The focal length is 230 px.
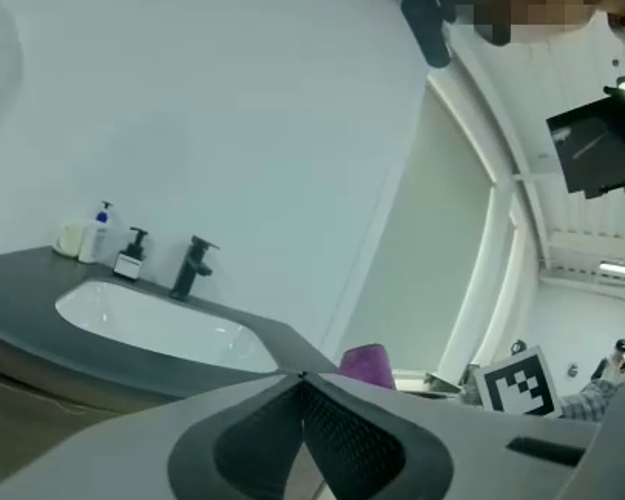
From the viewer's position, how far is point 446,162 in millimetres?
1689

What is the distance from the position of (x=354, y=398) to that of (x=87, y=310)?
569mm

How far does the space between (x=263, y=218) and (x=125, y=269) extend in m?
0.461

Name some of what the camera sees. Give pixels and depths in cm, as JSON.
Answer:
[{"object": "black tap", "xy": [190, 269], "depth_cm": 60.2}]

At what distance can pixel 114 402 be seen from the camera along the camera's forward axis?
0.207 metres

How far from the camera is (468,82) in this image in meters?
1.544

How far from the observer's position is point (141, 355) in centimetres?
27.3

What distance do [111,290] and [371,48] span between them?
59.07 inches

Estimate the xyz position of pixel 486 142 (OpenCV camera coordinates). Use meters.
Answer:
(1.713, -1.053, 1.916)

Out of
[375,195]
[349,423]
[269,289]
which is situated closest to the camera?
[349,423]

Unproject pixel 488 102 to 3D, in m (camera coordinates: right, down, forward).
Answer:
(1.604, -1.334, 1.665)

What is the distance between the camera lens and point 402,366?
5.372 feet

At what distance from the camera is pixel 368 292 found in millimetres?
1309

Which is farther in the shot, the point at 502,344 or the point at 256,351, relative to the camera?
the point at 502,344

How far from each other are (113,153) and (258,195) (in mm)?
479

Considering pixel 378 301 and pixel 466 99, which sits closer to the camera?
pixel 378 301

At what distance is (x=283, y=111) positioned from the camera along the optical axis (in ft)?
2.597

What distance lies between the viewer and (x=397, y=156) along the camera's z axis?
3.695 ft
